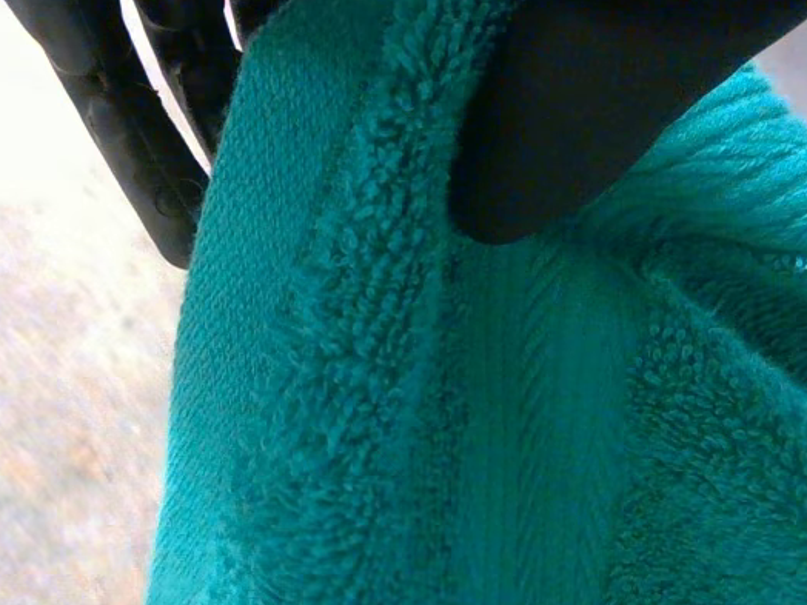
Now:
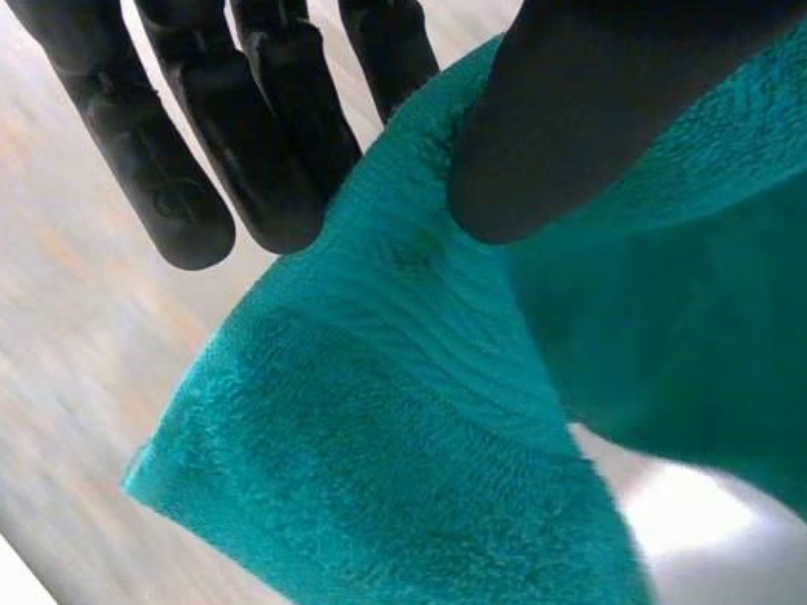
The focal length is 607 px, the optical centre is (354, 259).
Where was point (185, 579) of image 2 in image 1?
out of view
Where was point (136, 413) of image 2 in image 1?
out of view
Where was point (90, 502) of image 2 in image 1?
out of view
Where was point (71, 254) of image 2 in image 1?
out of view
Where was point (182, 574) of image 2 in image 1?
out of view
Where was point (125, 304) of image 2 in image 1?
out of view
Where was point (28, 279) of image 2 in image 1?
out of view
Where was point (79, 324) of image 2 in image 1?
out of view
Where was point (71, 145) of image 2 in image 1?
out of view
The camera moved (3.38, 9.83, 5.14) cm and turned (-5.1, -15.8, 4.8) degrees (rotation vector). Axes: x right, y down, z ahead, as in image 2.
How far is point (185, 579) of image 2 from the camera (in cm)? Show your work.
Same point in image 1: out of view, so can't triangulate
Depth ≈ 58.6 cm
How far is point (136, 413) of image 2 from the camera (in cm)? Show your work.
Same point in image 1: out of view, so can't triangulate
Depth ≈ 61.0 cm
